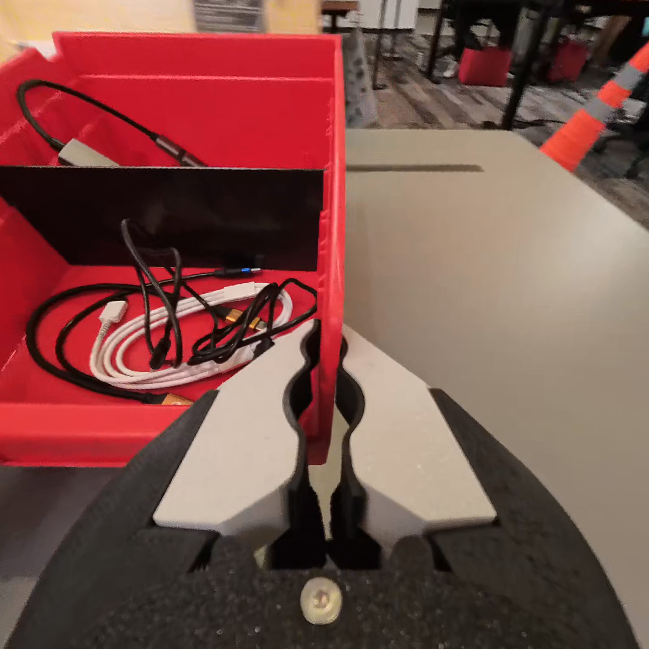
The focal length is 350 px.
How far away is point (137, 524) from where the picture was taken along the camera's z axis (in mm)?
60

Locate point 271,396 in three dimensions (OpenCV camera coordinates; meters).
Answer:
(-0.014, 0.020, 0.091)

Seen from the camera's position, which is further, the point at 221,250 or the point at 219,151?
the point at 219,151

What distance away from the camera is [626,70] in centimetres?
149.2

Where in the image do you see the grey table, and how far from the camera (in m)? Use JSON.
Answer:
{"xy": [498, 301], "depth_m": 0.327}

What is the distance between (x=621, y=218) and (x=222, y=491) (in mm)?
575

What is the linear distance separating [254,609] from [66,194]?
0.254m

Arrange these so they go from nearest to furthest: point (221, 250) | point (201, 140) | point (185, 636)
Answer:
point (185, 636) → point (221, 250) → point (201, 140)

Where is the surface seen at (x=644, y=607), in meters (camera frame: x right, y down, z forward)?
(0.158, 0.141, 0.159)

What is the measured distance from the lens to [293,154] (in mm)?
331

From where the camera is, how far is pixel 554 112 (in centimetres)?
320.8

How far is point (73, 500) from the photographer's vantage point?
7.40 inches

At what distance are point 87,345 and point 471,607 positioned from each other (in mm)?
244

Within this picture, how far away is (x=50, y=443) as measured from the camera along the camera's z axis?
0.132 meters

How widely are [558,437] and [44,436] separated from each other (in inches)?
11.05

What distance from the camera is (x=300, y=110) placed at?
30.7 cm

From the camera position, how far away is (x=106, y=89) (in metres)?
0.299

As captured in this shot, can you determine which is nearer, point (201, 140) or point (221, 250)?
point (221, 250)
